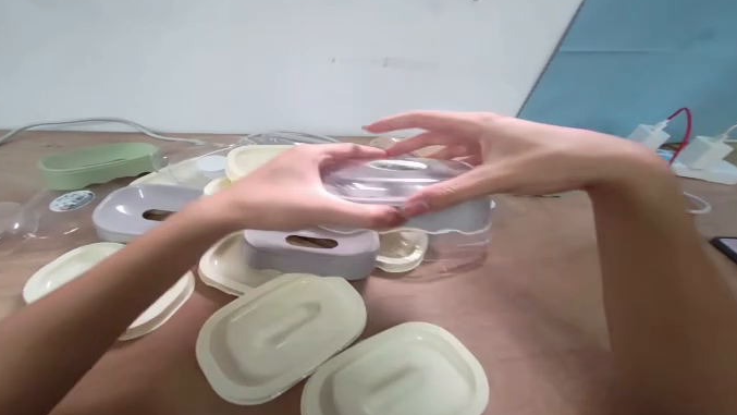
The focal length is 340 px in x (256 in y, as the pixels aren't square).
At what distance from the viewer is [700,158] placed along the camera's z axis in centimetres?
60.9

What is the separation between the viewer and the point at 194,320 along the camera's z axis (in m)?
0.315

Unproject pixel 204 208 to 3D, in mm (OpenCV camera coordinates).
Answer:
(-102, 0, 209)

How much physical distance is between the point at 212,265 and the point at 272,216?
0.174 m

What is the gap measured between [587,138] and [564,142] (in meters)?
0.013

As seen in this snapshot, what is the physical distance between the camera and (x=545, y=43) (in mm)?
518

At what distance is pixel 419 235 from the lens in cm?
38.9

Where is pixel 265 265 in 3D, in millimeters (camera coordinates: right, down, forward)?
(-96, 69, 326)

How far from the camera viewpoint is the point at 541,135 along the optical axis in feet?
0.673

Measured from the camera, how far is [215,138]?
50.3 centimetres

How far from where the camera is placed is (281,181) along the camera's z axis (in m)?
0.230

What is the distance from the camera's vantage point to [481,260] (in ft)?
1.344

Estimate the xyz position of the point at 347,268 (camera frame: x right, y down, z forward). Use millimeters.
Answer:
(-20, 73, 331)

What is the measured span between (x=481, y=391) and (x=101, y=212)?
15.49 inches

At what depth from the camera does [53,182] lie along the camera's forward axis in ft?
1.276
